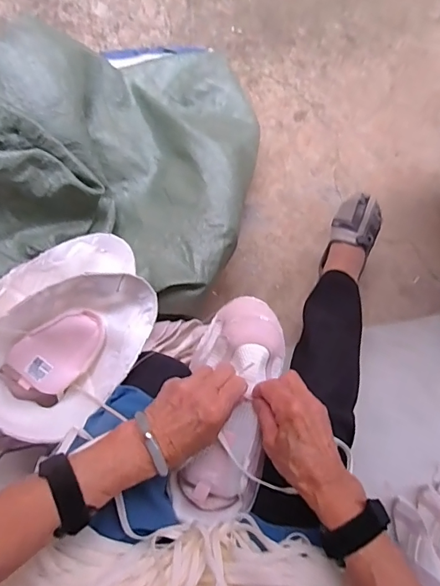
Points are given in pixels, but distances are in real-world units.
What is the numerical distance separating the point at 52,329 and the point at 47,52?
18.99 inches

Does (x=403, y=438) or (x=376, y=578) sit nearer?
(x=376, y=578)

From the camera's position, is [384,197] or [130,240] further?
[384,197]

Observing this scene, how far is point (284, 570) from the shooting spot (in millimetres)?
409

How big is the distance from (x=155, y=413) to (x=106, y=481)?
76 mm

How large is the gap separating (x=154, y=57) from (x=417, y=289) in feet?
2.557

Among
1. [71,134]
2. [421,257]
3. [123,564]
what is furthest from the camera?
[421,257]

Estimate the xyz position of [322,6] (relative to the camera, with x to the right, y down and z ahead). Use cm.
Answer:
(26.5, -74.3, 113.2)

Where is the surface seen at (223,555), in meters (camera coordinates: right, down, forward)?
(0.004, 0.269, 0.447)

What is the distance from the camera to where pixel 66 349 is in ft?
1.748

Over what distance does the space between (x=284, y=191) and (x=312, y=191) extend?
0.211ft

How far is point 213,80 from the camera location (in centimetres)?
92.3

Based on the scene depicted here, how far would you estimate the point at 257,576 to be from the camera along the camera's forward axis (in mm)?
413

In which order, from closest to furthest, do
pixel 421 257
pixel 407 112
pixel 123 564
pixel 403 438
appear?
pixel 123 564, pixel 403 438, pixel 421 257, pixel 407 112

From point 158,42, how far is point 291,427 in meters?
1.075

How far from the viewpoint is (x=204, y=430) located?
0.421m

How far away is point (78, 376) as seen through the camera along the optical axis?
0.548 metres

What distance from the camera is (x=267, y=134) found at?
1.020 metres

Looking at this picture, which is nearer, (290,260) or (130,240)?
(130,240)

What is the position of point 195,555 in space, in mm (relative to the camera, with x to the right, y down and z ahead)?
(-25, 264, 440)

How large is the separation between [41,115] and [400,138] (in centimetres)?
76.8

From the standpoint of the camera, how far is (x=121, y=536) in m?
0.444

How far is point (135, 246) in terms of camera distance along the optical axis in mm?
769
